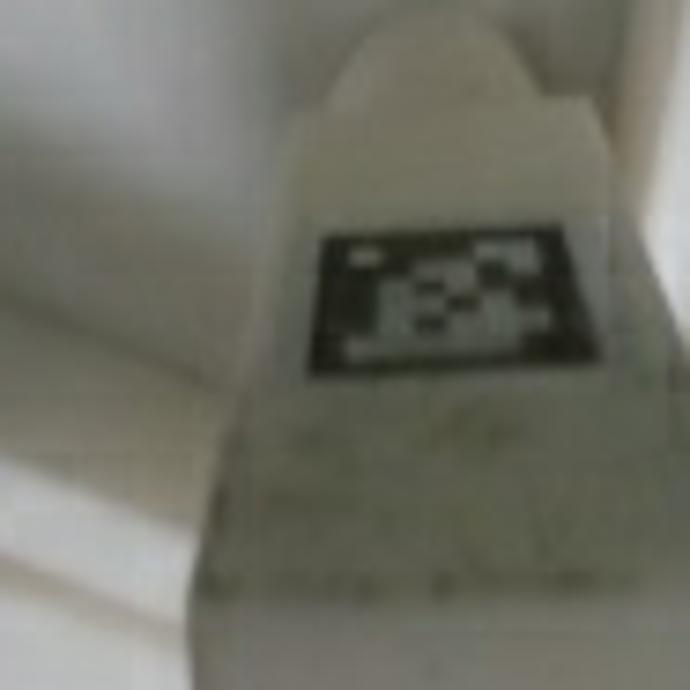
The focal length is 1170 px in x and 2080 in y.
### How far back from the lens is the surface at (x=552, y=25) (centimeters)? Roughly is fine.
14 cm

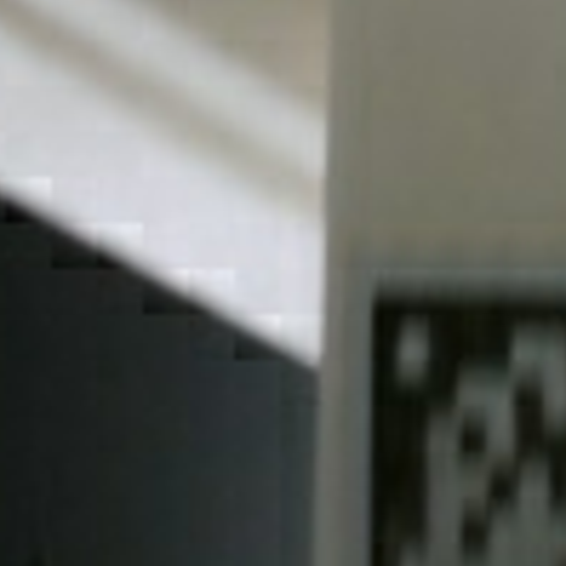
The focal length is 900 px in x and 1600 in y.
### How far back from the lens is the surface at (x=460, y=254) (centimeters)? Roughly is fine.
8 cm

